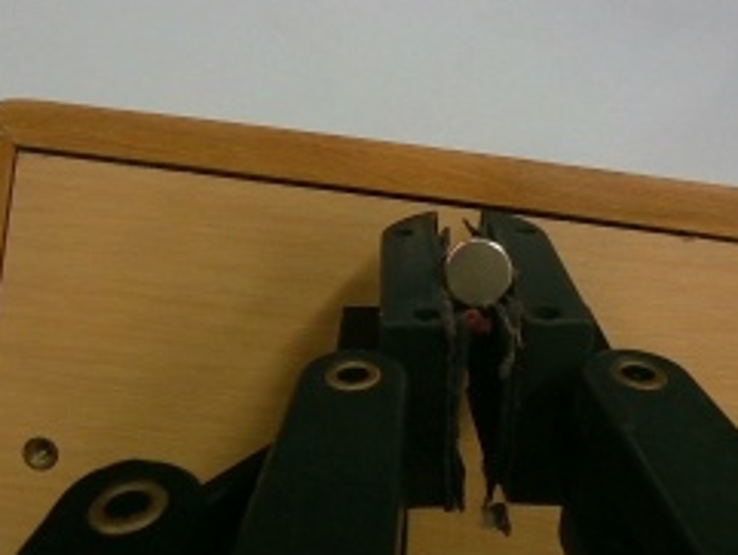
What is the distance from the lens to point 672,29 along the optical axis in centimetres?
29.4

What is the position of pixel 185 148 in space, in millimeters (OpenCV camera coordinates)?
(-29, -21, 106)

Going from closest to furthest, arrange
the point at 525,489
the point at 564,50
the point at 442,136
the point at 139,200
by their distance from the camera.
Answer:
the point at 525,489, the point at 139,200, the point at 442,136, the point at 564,50

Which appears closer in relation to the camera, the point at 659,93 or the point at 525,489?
the point at 525,489

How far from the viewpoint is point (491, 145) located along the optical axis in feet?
0.815

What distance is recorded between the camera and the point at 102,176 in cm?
10.6

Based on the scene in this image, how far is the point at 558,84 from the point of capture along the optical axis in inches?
10.61

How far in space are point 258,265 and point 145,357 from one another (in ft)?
0.075

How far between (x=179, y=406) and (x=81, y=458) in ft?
0.060

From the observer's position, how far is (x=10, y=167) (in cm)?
10.7

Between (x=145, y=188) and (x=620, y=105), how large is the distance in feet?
0.707

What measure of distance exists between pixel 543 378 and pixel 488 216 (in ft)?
0.114

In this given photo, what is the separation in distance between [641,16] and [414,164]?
0.247 m

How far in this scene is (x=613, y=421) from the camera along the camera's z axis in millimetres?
63

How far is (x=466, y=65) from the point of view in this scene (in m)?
0.276

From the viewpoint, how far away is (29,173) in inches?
4.20

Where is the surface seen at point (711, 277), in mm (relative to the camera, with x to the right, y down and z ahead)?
(57, 0, 108)

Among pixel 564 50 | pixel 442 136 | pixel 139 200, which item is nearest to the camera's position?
pixel 139 200

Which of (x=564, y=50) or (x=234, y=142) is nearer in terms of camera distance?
(x=234, y=142)

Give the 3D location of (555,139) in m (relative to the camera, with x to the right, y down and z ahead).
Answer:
(0.072, -0.053, 0.250)

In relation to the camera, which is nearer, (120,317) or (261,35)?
(120,317)

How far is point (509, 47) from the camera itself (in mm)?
284

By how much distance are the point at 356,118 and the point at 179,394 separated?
0.172 meters
